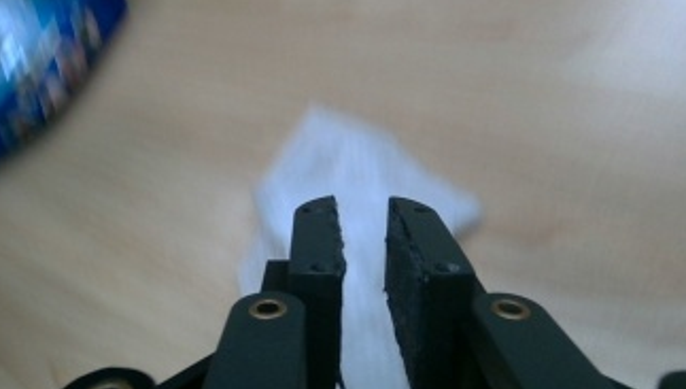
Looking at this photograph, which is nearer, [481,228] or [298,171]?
[481,228]

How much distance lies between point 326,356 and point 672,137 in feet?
0.60

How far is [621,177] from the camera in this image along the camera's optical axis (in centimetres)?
18.4

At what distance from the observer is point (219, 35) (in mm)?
297

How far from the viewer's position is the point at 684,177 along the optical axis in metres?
0.18

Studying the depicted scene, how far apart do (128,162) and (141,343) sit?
10.5 centimetres

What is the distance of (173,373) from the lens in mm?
169

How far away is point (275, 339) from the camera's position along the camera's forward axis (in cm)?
6.0

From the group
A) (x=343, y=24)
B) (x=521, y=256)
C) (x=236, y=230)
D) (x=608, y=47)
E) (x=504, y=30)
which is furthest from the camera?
(x=343, y=24)

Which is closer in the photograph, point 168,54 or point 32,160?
point 32,160

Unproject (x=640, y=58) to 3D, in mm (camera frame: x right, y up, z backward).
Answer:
(136, 62, -218)

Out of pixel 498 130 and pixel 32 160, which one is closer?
pixel 498 130

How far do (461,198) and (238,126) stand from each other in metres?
0.12

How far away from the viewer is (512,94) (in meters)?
0.22

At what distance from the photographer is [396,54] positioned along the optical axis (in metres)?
0.25

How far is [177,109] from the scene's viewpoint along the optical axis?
261 millimetres

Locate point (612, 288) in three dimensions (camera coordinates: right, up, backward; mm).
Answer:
(92, -32, -160)

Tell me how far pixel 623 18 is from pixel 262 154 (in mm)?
191

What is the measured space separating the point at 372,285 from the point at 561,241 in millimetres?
72

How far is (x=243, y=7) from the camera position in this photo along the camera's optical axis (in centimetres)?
31.0

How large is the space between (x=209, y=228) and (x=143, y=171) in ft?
0.20

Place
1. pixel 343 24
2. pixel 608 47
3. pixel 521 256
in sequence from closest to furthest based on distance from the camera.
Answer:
1. pixel 521 256
2. pixel 608 47
3. pixel 343 24

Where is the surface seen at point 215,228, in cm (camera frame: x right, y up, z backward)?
(-5.8, -1.5, -20.6)
